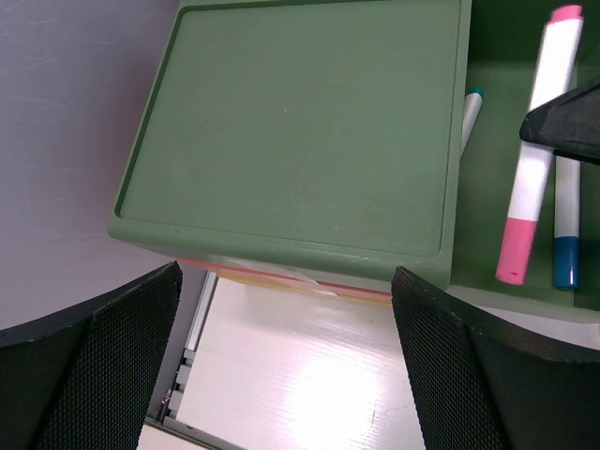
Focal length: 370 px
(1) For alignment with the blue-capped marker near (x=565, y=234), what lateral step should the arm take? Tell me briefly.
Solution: Maybe 0.168 m to the right.
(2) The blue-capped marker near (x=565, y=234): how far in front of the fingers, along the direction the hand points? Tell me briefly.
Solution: Roughly 0.058 m ahead of the tips.
